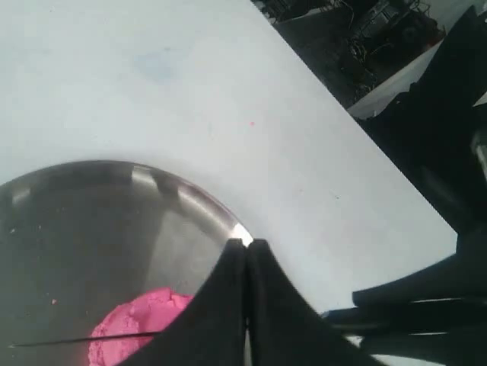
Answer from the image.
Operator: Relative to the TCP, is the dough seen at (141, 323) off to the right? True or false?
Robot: false
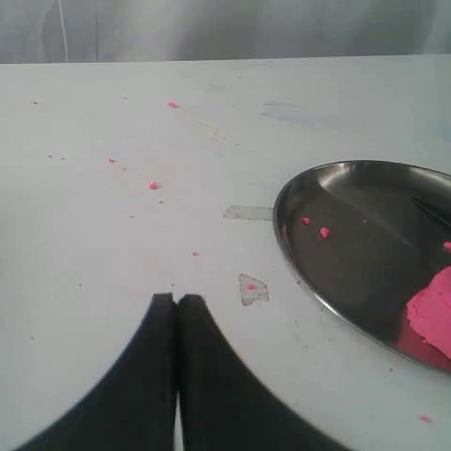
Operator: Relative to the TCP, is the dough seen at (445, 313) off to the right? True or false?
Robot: true
